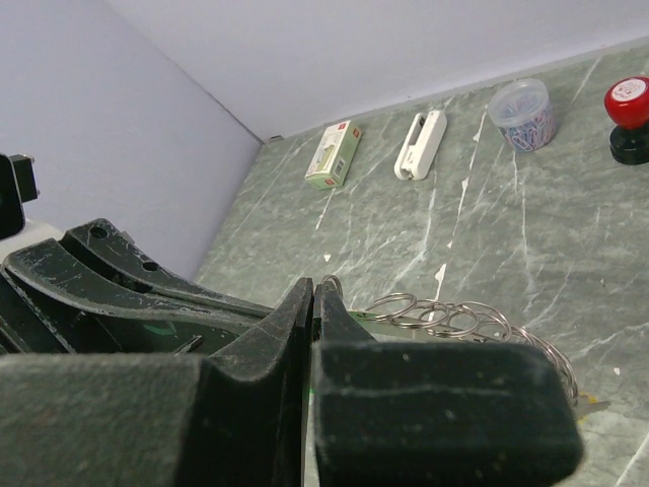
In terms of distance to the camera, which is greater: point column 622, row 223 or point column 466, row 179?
point column 466, row 179

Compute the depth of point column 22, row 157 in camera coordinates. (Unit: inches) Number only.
7.5

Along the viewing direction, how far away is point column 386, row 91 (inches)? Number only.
26.0

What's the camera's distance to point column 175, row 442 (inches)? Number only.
1.2

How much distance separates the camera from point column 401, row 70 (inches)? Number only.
24.1

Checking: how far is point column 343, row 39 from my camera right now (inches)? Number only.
23.3

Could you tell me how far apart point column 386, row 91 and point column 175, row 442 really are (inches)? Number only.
27.2

